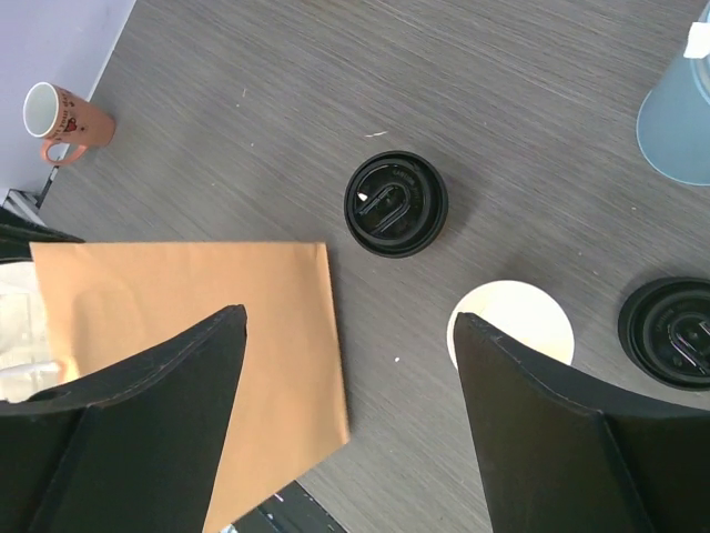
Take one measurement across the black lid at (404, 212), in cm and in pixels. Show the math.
Physical span ~ 8.5 cm
Endpoints: (359, 167), (432, 240)
Span in pixels = sqrt((432 - 359)**2 + (240 - 167)**2) = 103 px
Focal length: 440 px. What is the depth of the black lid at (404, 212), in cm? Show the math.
Depth = focal length * physical span / span in pixels = 440 * 8.5 / 103 = 36.3 cm
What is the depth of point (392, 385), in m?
0.456
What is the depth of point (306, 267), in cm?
44.5
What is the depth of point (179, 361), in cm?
9.4
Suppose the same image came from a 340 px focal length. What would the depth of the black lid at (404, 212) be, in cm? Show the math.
Depth = focal length * physical span / span in pixels = 340 * 8.5 / 103 = 28.1 cm
